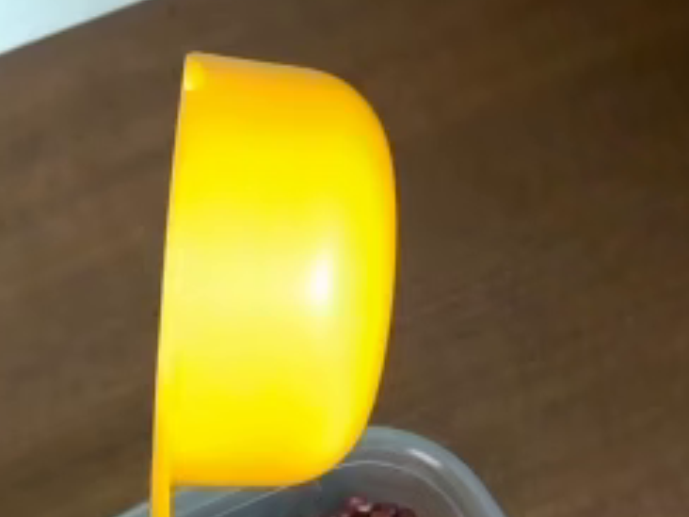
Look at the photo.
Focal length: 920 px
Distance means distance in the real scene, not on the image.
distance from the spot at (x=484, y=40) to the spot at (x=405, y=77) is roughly 4.7 centimeters
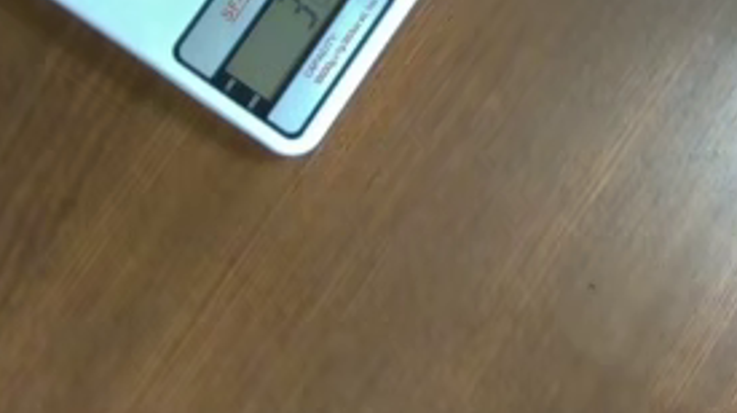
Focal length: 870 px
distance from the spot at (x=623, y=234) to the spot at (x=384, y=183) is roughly 10.1 centimeters
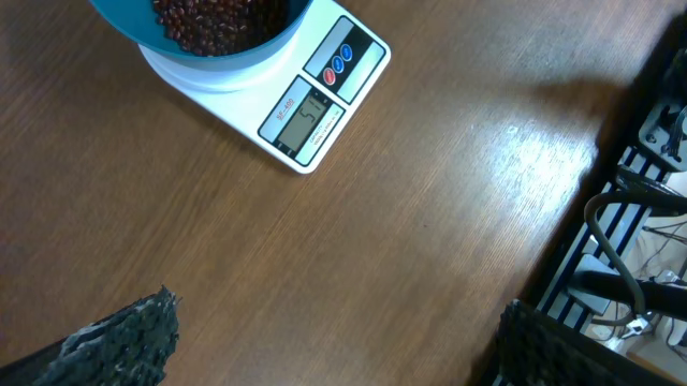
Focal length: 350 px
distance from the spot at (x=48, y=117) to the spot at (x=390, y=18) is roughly 33.7 centimeters
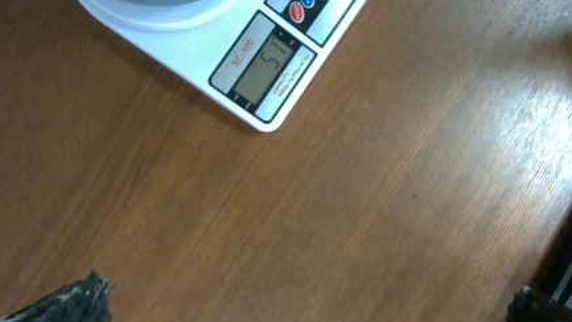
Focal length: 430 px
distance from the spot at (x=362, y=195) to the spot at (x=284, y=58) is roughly 12.5 centimeters
